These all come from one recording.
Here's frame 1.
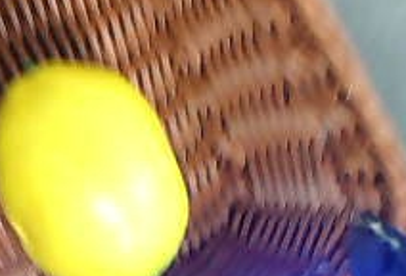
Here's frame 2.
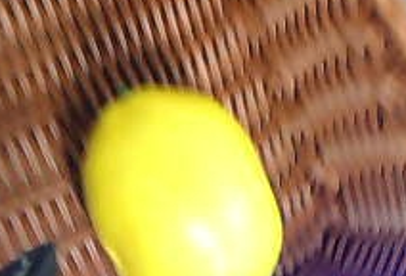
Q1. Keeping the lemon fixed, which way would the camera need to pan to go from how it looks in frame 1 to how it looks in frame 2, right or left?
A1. left

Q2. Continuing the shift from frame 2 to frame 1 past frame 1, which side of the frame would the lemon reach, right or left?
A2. left

